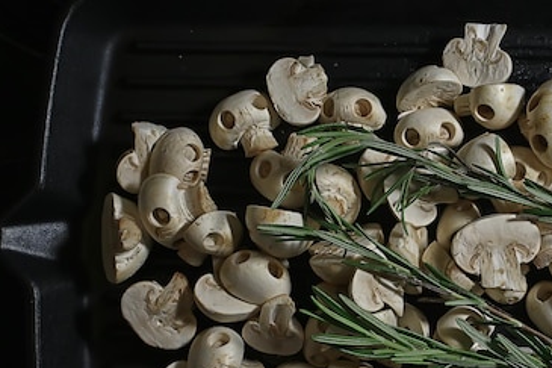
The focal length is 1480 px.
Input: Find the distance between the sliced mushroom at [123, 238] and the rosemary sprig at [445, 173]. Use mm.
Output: 146 millimeters
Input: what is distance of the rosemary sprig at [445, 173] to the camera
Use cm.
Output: 61 centimeters
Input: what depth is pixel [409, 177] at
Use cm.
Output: 61 centimeters
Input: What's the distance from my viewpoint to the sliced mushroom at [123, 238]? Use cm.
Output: 64 centimeters
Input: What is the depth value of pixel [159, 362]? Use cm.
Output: 67 centimeters
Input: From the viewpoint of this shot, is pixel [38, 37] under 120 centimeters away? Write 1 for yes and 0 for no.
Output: 1
